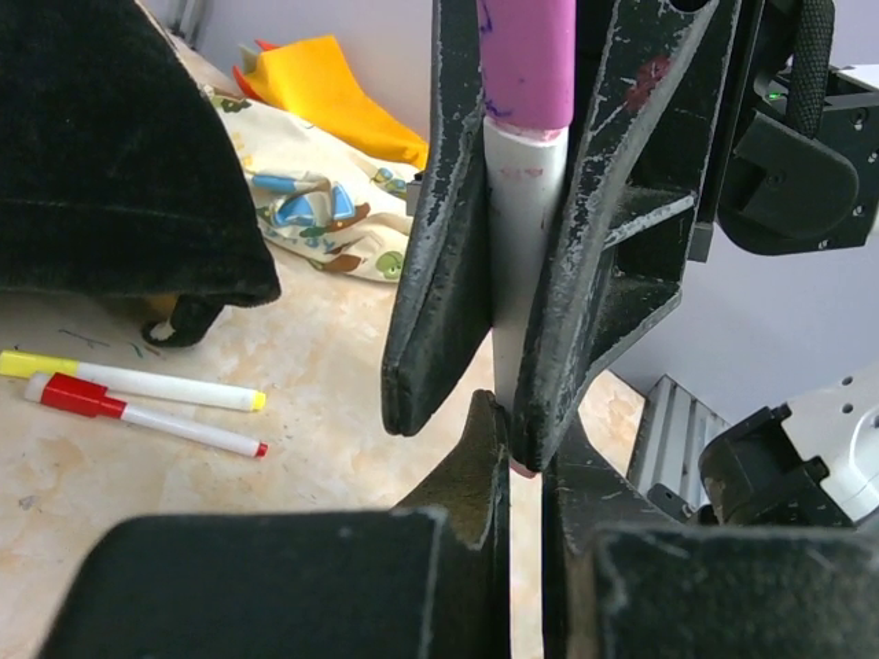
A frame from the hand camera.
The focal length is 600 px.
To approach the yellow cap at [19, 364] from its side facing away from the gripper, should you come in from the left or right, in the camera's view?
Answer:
left
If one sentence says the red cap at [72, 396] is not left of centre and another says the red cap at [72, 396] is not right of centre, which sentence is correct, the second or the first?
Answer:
the second
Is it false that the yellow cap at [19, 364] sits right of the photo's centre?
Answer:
yes
